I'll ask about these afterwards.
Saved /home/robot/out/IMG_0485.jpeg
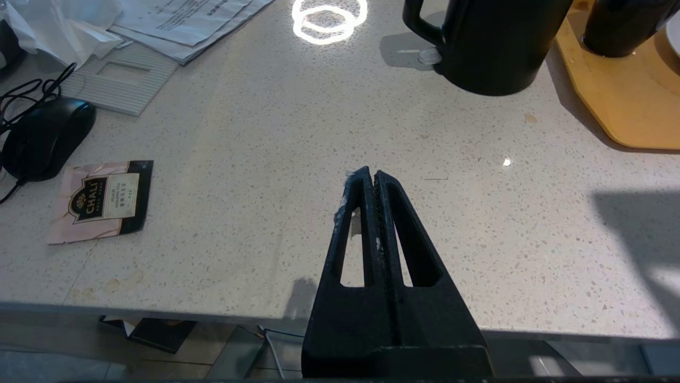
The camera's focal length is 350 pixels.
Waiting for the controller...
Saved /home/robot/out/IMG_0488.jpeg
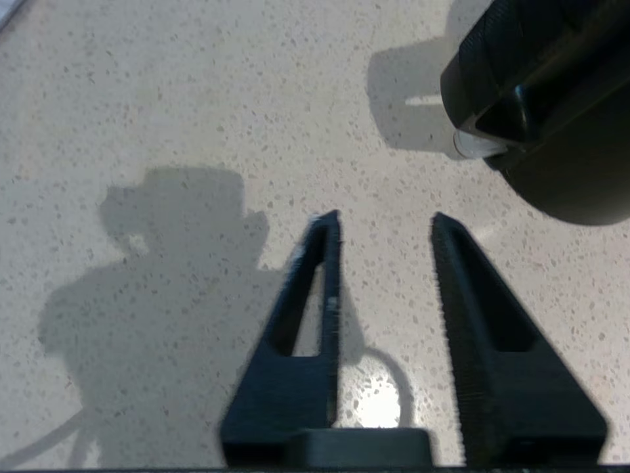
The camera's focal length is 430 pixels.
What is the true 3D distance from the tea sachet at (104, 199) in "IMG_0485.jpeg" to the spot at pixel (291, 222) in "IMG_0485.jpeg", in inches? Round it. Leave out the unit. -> 8
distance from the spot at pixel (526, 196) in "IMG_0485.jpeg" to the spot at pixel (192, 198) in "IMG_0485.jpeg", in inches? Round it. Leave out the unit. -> 14
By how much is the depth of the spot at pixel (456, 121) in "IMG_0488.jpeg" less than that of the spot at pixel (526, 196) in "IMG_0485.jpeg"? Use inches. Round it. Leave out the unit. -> 6
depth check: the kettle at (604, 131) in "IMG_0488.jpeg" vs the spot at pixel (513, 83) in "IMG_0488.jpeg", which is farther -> kettle at (604, 131) in "IMG_0488.jpeg"
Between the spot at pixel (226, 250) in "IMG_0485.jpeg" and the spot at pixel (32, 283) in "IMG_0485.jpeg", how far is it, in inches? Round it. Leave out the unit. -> 7
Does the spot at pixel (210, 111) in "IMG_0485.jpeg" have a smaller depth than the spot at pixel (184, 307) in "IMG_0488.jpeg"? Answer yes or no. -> no
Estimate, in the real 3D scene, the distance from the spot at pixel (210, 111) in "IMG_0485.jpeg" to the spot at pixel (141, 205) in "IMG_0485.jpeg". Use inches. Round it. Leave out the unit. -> 6
